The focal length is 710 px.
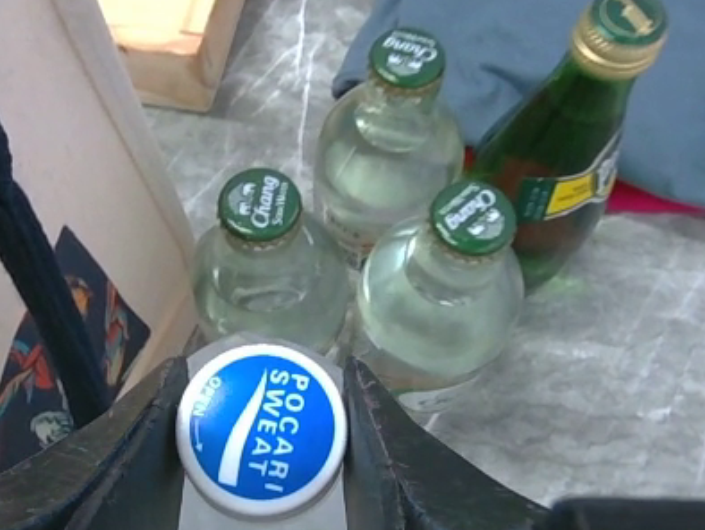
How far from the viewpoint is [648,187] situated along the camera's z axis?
0.393 meters

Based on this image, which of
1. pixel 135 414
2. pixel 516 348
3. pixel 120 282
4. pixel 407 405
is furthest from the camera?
pixel 516 348

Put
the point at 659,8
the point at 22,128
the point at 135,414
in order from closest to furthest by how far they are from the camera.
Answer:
the point at 135,414
the point at 22,128
the point at 659,8

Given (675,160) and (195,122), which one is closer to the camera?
(675,160)

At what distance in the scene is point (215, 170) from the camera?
422 mm

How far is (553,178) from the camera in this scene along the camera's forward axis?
0.290 m

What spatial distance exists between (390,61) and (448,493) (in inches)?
7.66

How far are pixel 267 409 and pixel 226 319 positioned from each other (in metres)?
0.145

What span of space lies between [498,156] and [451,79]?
0.341 feet

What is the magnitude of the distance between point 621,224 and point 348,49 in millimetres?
202

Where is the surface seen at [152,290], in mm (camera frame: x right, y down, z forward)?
(-95, 12, 328)

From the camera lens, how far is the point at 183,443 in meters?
0.118

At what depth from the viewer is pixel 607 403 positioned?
37.7cm

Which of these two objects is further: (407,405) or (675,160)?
(675,160)

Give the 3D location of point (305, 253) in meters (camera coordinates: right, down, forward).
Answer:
(-0.017, -0.004, 0.246)

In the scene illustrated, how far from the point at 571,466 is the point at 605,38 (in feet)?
0.712

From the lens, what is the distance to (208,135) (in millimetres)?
433

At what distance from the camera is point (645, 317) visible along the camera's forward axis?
39.8 centimetres

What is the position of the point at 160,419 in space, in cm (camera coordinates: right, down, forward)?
(-3.1, 2.5, 11.1)

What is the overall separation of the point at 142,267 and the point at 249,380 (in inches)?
7.84

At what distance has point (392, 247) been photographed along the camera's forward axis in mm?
268

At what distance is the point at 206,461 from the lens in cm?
11.7

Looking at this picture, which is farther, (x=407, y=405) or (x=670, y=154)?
(x=670, y=154)
